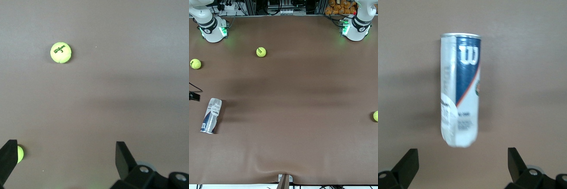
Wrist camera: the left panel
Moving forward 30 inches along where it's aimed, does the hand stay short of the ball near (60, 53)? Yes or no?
no
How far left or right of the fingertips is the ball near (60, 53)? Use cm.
4.3 centimeters left
